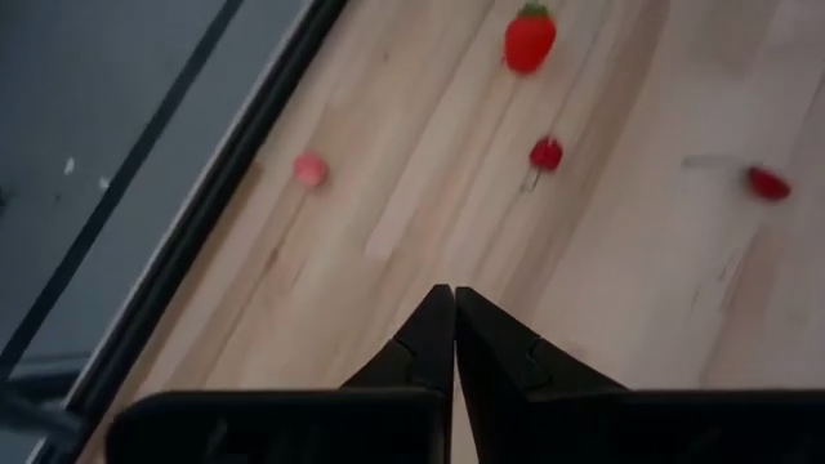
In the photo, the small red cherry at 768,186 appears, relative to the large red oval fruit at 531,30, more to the right.
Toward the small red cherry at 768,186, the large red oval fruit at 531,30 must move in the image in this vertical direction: down.
